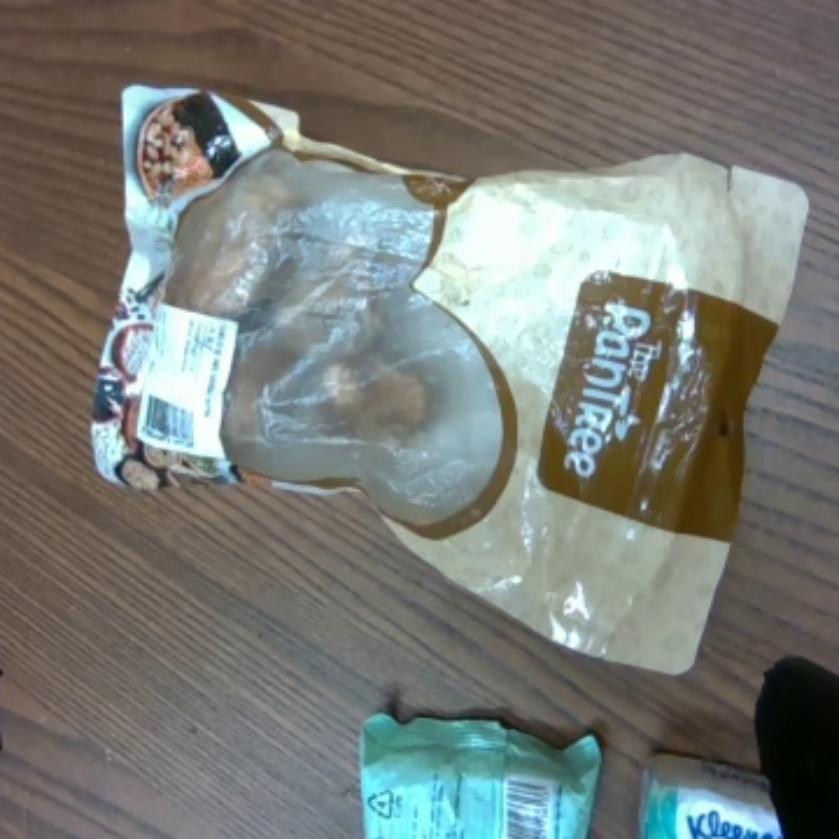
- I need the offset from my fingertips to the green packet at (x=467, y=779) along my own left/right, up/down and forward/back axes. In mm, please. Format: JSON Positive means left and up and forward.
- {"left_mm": -23, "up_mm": -140, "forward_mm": 104}
